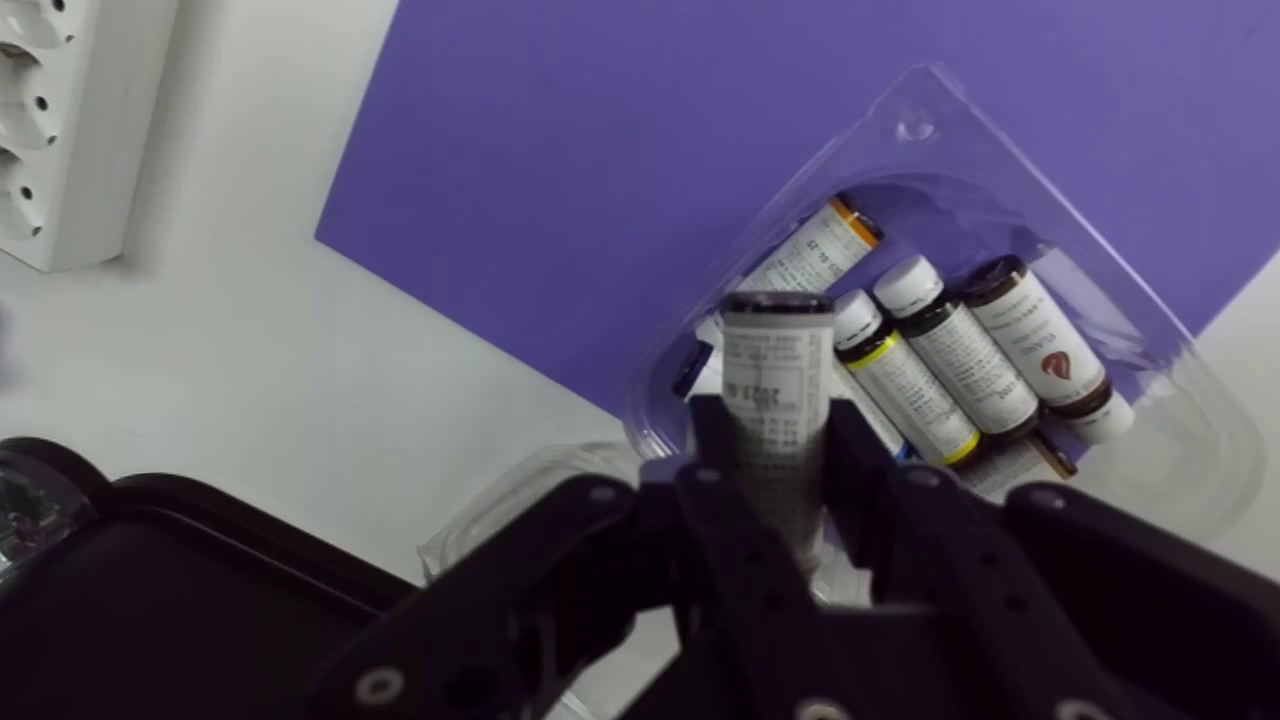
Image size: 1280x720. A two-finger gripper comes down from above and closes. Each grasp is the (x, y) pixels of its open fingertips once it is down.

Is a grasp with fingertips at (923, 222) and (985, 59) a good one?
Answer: Yes

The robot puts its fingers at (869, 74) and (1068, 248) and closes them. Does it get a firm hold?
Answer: Yes

